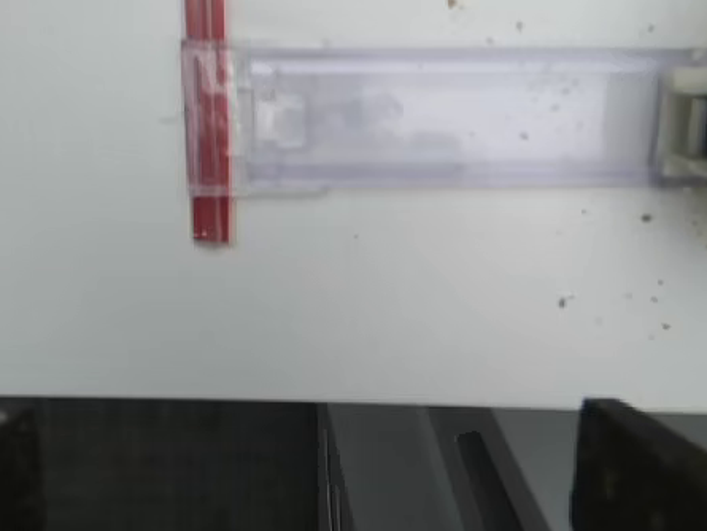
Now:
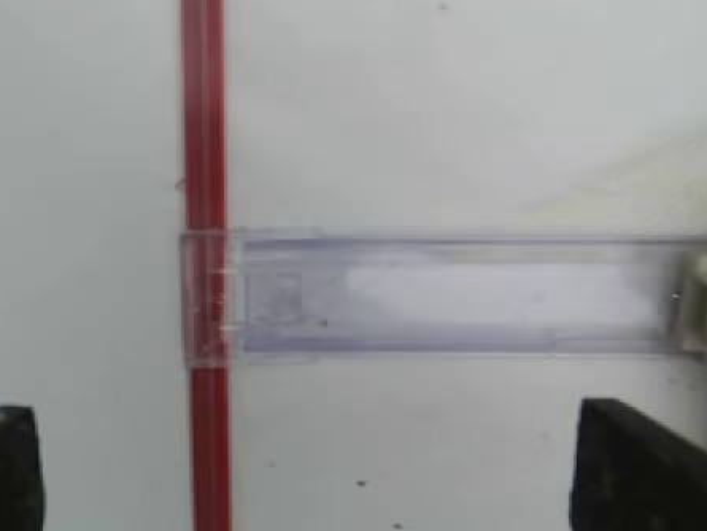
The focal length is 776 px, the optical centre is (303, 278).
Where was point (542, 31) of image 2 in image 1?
out of view
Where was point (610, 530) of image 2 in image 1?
on the gripper
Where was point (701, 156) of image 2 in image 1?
out of view
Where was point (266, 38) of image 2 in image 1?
out of view
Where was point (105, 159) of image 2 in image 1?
out of view
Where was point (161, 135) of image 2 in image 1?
out of view
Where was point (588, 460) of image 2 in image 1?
on the gripper
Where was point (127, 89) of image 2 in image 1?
out of view
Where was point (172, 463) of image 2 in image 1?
out of view
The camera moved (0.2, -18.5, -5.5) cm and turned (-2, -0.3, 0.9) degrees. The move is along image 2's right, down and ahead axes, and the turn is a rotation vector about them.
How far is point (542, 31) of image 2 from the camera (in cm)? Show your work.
Match in image 1: out of view, so can't triangulate
Depth by eye ≈ 19.2 cm
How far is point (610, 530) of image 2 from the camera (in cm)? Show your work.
Match in image 1: it moves with the camera, so can't triangulate
Depth by eye ≈ 9.4 cm
